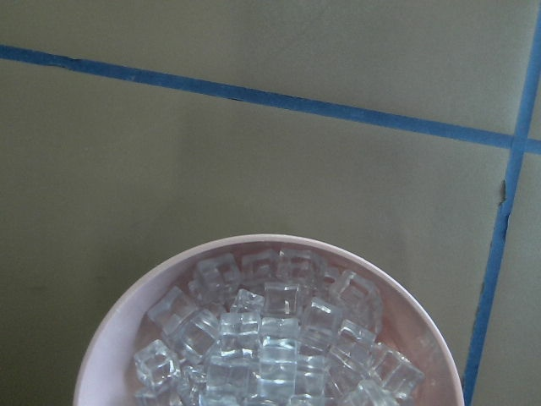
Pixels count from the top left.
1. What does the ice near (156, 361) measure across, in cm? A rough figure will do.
3 cm
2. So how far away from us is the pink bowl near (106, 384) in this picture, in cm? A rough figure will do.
22 cm
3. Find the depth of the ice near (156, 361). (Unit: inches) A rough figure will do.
10 in
